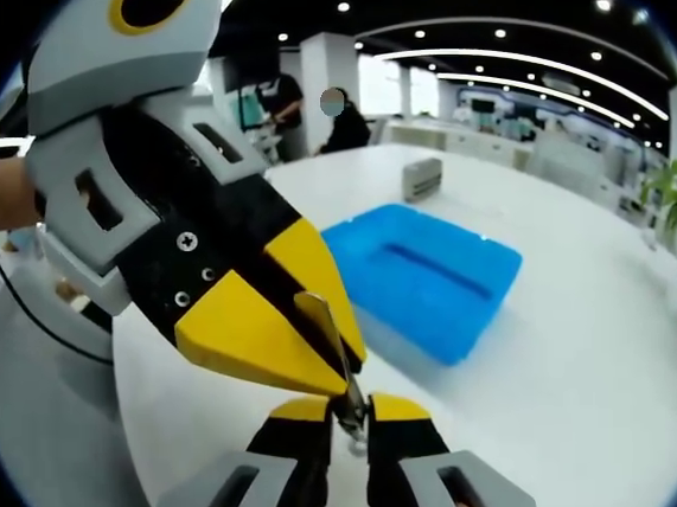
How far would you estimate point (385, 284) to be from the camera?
0.190m

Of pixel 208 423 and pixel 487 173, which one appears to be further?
pixel 487 173

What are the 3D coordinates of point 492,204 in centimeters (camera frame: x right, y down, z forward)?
(31.4, -10.6, 43.8)

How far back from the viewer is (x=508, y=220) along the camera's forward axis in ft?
1.225

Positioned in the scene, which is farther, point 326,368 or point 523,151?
point 523,151

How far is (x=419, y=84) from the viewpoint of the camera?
14.168 feet

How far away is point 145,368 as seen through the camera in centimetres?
16.9

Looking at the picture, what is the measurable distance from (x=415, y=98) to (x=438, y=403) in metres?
5.675

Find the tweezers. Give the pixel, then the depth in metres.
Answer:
(325, 329), 0.065 metres

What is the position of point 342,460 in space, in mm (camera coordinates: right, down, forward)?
(1, 125, 114)

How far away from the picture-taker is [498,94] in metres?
3.498

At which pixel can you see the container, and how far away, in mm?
(428, 329), 168 mm

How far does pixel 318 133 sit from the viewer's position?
10.184 ft

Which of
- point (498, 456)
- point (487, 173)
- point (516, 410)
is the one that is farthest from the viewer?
point (487, 173)

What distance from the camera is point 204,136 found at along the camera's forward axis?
2.91 inches

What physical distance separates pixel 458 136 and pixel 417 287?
2547mm

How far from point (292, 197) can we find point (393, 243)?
11.10 inches

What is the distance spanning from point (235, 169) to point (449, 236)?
23.2cm

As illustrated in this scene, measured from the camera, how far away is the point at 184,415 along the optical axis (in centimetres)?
13.6
